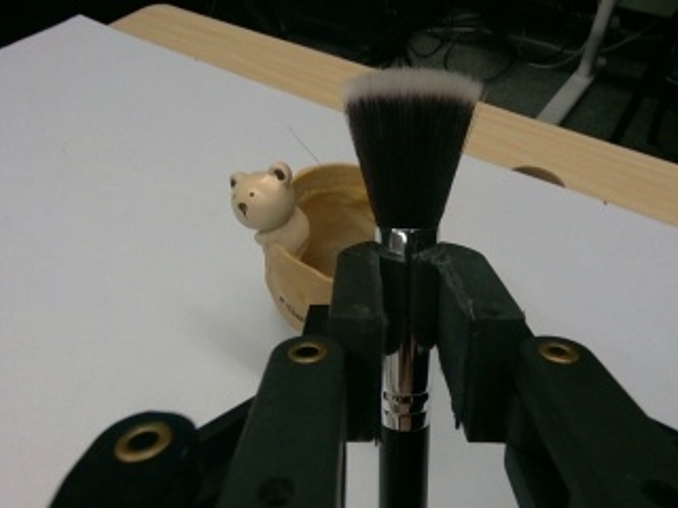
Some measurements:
Question: How much farther into the scene does the surface at <532, 159> lie than the makeup brush at <407, 168>? No need to be exact.
Answer: 29 cm

Question: Measure the makeup brush at <407, 168> to the surface at <532, 159>, straight line. No need to be exact.
Answer: 33 cm

Question: For this photo, is the surface at <113, 394> or the surface at <276, 187> closer to the camera?
Answer: The surface at <276, 187>

Question: What's the camera's distance to the surface at <128, 386>? No need to be exact.
Answer: 25 cm

Question: From the camera, how far is the surface at <136, 81>? No need to be exact.
Answer: 45 cm

Question: whether the surface at <657, 379> is farther from the viewer than the surface at <13, 102>
Answer: No

